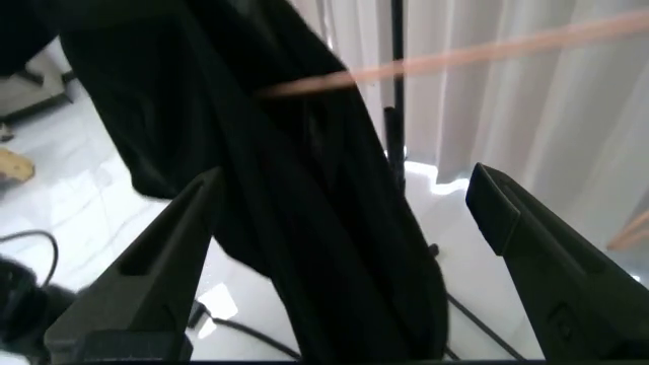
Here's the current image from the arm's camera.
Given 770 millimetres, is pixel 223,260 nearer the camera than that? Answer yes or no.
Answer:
no
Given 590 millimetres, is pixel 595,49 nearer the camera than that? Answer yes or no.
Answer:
no
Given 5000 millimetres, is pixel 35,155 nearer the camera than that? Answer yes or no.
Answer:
yes
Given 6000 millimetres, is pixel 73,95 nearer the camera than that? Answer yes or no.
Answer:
yes
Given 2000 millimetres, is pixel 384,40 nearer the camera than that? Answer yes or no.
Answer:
yes
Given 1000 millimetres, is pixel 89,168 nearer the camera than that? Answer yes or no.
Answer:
no
